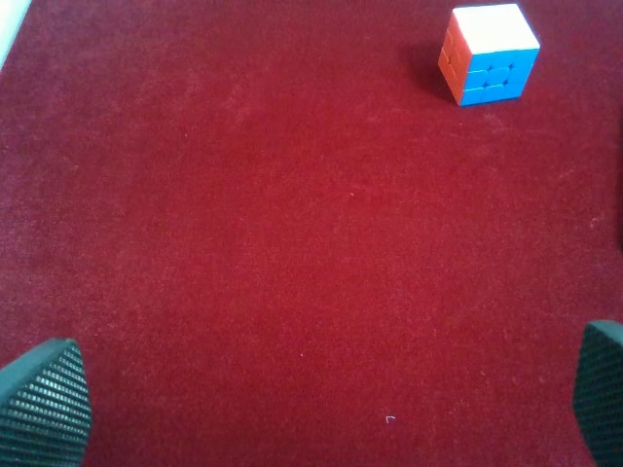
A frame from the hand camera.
Input: How distant is the puzzle cube seen at (490, 49) from the gripper fingertips? A rough figure will do. Write numbers in words.
Output: Forty centimetres
